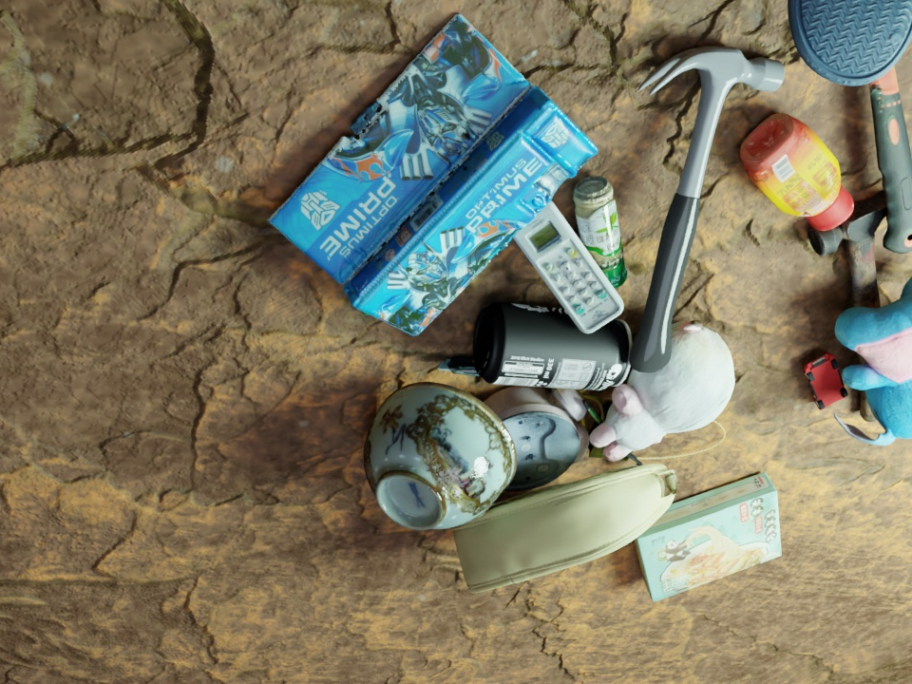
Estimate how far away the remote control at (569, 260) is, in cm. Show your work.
Edges: (533, 219), (607, 323)
True size parallel to the image plane ≈ 12.1 cm
Size in the image = √((607 - 533)² + (323 - 219)²) = 128 px
Focal length ≈ 870 px
Distance from the camera = focal length × true size / size in the image = 870 × 12.1 / 128 = 82.2 cm
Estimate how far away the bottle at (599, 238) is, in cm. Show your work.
Edges: (597, 176), (615, 287)
True size parallel to the image plane ≈ 10.8 cm
Size in the image = √((615 - 597)² + (287 - 176)²) = 112 px
Distance from the camera = focal length × true size / size in the image = 870 × 10.8 / 112 = 83.9 cm
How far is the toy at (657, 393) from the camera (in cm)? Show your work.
Edges: (607, 459), (726, 344)
True size parallel to the image plane ≈ 17.8 cm
Size in the image = √((726 - 607)² + (459 - 344)²) = 165 px
Distance from the camera = focal length × true size / size in the image = 870 × 17.8 / 165 = 93.9 cm
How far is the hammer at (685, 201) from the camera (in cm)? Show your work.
Edges: (761, 57), (634, 369)
True size parallel to the image plane ≈ 31.3 cm
Size in the image = √((761 - 634)² + (369 - 57)²) = 337 px
Distance from the camera = focal length × true size / size in the image = 870 × 31.3 / 337 = 80.8 cm
